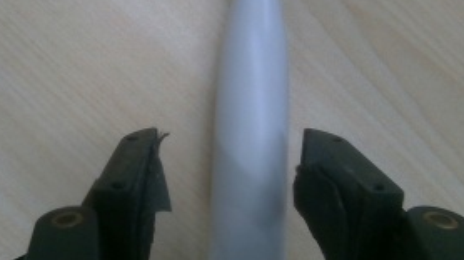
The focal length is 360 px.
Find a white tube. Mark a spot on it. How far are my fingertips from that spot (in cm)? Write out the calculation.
Where the fingertips would meet: at (225, 152), depth ≈ 11.2 cm
White tube: at (247, 250), depth ≈ 11.5 cm
Forward = object depth − fingertip depth = 11.5 − 11.2 = 0.3 cm
Right of the fingertips ≈ 0.8 cm
Down from the fingertips ≈ 3.1 cm
Distance = √(forward² + right² + down²) = √(0.3² + 0.8² + 3.1²) = 3.2 cm
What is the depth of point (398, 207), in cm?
6.9
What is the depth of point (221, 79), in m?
0.129
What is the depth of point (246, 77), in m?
0.122
